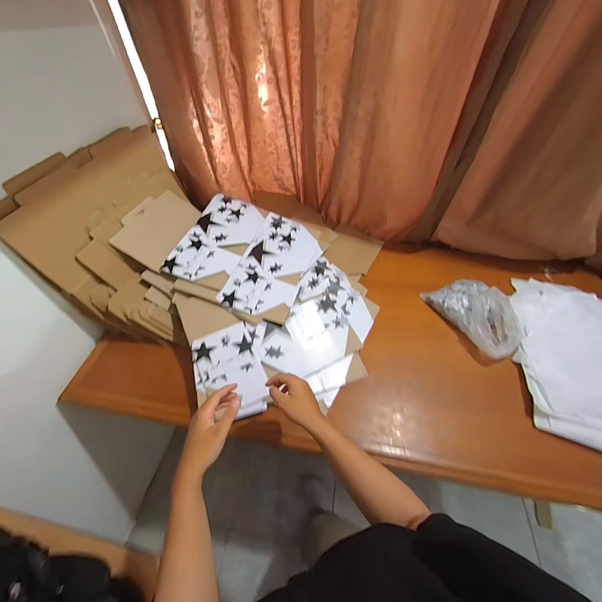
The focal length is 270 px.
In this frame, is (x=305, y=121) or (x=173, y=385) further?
(x=305, y=121)

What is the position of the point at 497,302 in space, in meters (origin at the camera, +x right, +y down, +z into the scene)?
(0.561, 0.004, 0.767)

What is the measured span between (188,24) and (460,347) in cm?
112.5

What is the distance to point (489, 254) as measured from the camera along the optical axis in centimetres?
101.9

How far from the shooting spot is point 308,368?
0.713 metres

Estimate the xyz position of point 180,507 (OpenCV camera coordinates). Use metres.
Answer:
(-0.157, 0.269, 0.352)

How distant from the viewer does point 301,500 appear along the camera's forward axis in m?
1.186

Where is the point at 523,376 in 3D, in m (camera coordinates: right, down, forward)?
(0.576, 0.195, 0.698)

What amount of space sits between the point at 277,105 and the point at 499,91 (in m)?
0.573

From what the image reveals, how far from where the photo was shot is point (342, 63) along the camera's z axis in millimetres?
700

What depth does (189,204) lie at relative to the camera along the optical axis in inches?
35.59

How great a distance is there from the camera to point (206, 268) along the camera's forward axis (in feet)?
2.560

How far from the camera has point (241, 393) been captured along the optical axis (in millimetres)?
645

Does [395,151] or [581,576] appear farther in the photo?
[581,576]

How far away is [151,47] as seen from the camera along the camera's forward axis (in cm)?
73.7

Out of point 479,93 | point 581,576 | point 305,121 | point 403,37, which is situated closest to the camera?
point 403,37

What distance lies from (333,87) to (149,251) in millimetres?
690

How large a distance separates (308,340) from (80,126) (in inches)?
35.55

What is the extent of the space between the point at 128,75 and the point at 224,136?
0.310m

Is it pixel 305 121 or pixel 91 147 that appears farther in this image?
pixel 305 121

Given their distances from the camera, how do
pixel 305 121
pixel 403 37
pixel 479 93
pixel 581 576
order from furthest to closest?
pixel 581 576
pixel 305 121
pixel 479 93
pixel 403 37

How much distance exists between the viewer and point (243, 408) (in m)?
0.631

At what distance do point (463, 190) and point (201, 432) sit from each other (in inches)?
39.76
